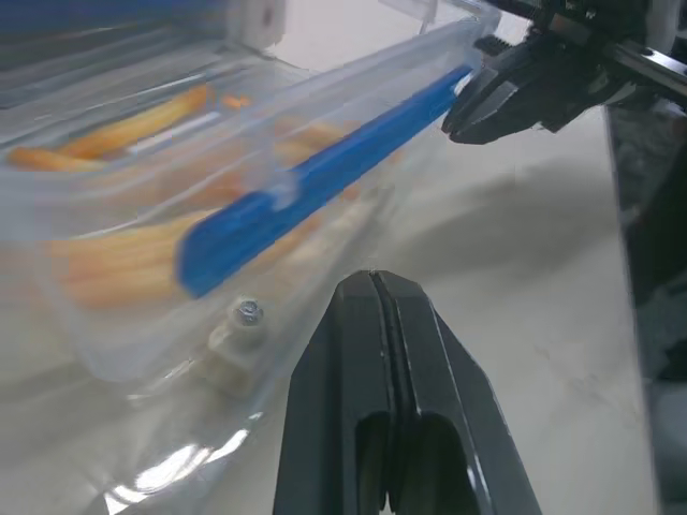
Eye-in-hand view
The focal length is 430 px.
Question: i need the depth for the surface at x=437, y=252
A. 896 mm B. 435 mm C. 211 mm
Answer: C

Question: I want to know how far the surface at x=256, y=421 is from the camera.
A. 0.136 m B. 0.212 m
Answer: A

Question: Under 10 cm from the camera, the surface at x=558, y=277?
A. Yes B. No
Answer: B

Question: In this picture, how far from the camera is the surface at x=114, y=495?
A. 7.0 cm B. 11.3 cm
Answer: B

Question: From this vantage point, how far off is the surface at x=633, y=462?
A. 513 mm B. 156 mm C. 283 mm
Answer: B

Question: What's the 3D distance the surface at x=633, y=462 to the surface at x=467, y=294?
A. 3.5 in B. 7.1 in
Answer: A

